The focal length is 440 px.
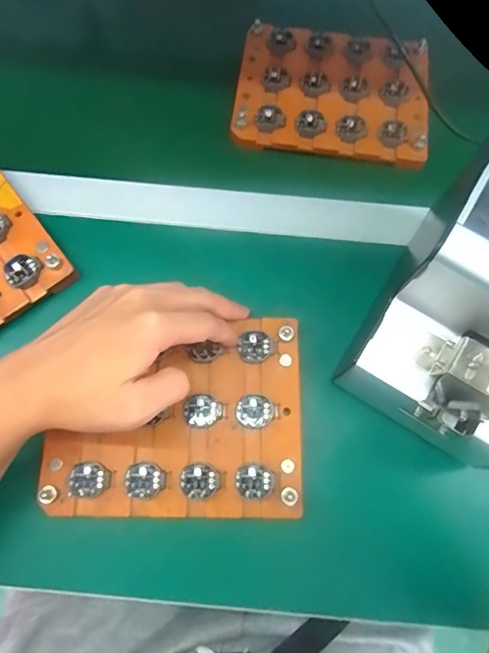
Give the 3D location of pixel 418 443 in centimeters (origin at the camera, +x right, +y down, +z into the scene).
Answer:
(13.9, 9.3, 35.2)

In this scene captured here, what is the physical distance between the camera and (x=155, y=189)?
1.330ft

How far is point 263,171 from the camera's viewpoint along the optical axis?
654mm

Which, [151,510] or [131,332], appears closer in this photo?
[131,332]

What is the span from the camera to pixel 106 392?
0.828 ft

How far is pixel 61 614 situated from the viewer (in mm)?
383

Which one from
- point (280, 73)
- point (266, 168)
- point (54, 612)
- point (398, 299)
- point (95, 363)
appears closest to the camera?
point (95, 363)

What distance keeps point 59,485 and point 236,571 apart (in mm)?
190

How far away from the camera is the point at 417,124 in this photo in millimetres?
438

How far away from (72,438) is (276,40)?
43.4 centimetres

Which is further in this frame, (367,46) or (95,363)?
(367,46)

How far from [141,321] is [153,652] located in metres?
0.29

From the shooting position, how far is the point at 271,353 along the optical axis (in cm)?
34.7

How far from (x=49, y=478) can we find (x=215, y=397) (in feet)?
0.43

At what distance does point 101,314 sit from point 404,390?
0.20 meters

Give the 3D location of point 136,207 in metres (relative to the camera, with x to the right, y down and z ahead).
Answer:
(-0.098, -0.108, 0.400)

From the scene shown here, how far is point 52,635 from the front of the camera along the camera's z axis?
0.38 meters

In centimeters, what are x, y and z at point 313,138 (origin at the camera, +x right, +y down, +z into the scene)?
(6.7, -18.0, 42.5)

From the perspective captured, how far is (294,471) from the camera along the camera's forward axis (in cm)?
32.4

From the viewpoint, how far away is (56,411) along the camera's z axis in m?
0.26

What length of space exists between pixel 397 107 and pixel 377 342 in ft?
0.93

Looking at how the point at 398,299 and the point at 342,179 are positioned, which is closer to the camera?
the point at 398,299

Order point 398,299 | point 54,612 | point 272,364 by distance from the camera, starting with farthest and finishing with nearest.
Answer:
1. point 54,612
2. point 272,364
3. point 398,299
